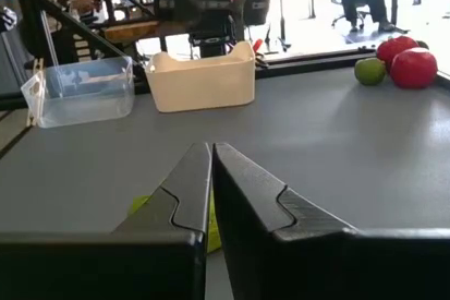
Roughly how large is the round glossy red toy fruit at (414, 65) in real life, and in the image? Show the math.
Real size: about 6.3 cm
Opposite edges: (414, 48), (414, 87)
Size in pixels = 87 - 48 = 39 px
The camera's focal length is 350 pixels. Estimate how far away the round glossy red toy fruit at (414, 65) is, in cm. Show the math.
Depth = focal length * real size / size in pixels = 350 * 6.3 / 39 = 56.5 cm
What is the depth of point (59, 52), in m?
0.91
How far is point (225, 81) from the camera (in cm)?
59.3
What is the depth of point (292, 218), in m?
0.06
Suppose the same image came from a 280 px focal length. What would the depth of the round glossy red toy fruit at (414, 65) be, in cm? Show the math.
Depth = focal length * real size / size in pixels = 280 * 6.3 / 39 = 45.2 cm
